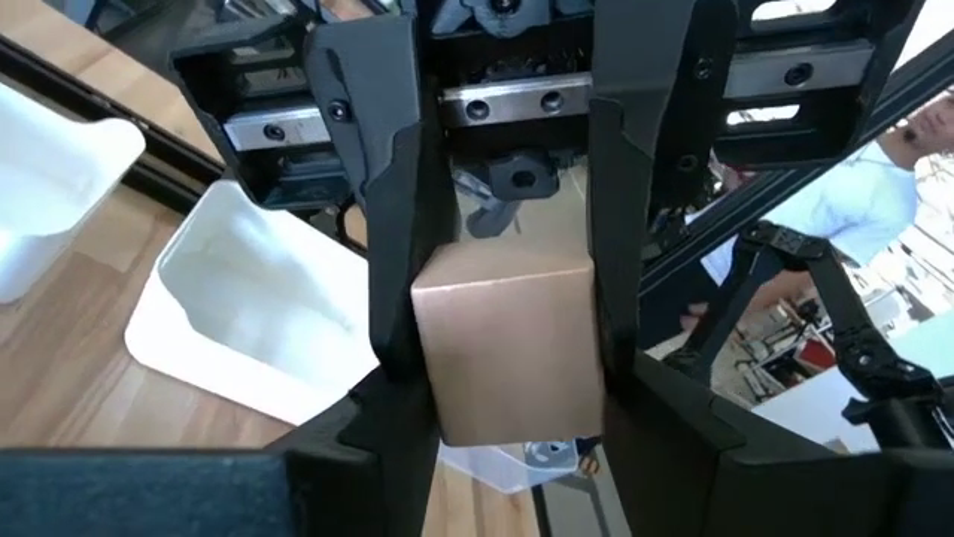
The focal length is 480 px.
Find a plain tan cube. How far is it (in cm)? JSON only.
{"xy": [501, 290], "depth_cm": 8.5}
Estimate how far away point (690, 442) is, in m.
0.06
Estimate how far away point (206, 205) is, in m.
0.37
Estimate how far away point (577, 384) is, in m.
0.09
